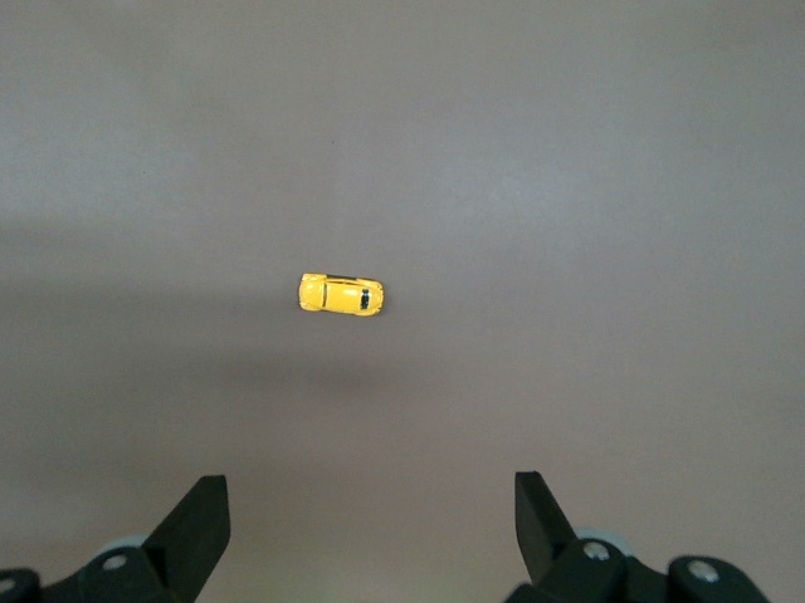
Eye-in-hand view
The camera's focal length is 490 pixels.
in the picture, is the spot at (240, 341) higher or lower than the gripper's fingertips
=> higher
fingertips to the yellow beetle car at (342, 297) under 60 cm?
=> yes
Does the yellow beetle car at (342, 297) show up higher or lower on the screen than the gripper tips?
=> higher
